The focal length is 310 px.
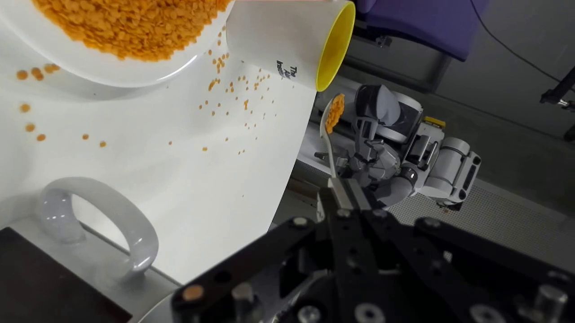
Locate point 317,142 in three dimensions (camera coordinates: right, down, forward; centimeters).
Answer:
(19.8, -10.5, 176.5)

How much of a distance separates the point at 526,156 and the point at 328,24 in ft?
8.872

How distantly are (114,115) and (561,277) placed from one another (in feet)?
0.774

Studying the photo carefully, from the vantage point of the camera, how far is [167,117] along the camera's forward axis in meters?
0.256

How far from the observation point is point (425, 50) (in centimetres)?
239.7

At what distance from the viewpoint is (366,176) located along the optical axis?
1225 mm

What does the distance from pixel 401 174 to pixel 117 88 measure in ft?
3.369

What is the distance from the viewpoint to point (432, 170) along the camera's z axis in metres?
1.674

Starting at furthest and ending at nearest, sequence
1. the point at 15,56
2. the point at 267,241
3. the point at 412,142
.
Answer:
the point at 412,142 → the point at 15,56 → the point at 267,241

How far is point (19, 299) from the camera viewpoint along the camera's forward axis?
145mm

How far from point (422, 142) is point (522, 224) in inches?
52.55

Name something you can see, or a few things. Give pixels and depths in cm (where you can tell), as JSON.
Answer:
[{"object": "spoon", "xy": [331, 156]}, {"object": "shallow white bowl", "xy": [108, 74], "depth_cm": 17.1}]

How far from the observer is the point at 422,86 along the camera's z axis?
2450mm

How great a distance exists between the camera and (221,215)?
0.455 metres

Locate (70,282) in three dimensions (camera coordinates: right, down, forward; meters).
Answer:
(-0.104, 0.060, 0.151)

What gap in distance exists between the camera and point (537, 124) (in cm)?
227.7

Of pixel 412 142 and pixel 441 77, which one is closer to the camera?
pixel 412 142

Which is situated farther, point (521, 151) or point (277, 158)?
point (521, 151)
